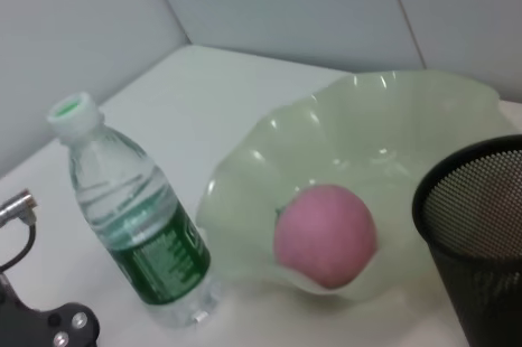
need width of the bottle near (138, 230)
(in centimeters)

5.8

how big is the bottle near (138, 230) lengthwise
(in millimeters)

182

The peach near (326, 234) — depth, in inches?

16.3

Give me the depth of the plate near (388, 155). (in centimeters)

51.7

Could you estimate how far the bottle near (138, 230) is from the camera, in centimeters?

43.9

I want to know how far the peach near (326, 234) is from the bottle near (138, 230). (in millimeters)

119

